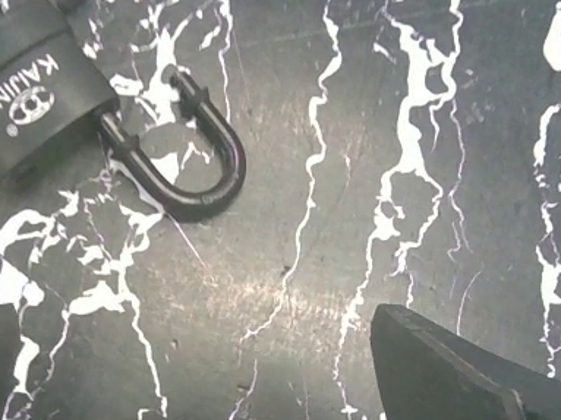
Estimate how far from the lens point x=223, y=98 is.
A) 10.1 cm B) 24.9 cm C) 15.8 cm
B)
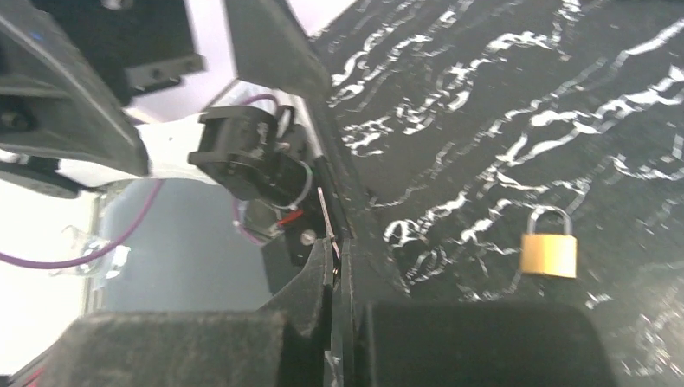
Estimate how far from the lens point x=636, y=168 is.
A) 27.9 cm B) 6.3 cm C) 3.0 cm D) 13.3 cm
A)
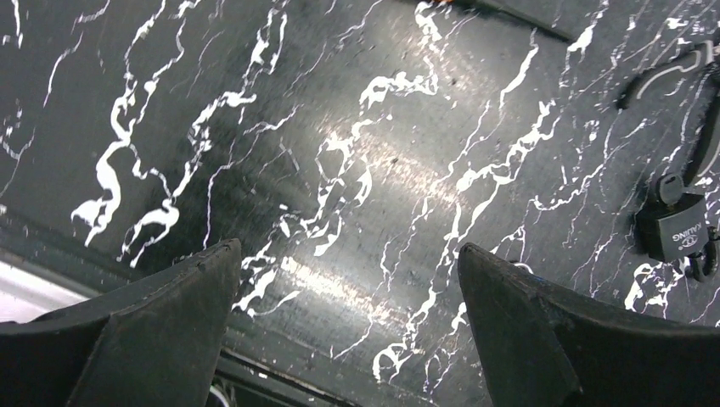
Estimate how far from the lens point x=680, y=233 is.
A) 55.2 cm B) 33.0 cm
B)
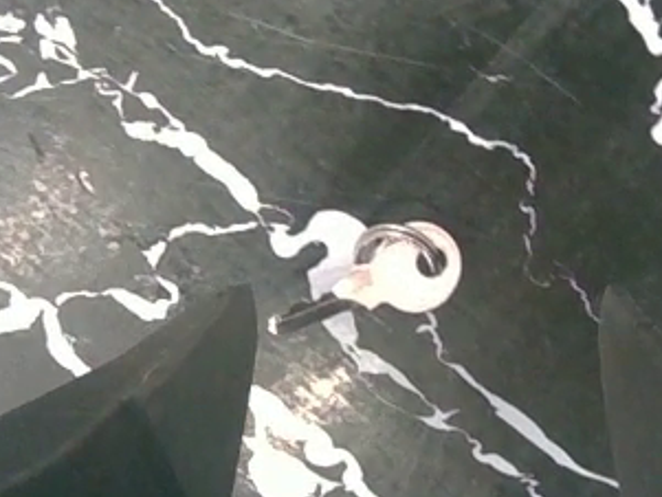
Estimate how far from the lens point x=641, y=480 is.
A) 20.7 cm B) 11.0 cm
B)
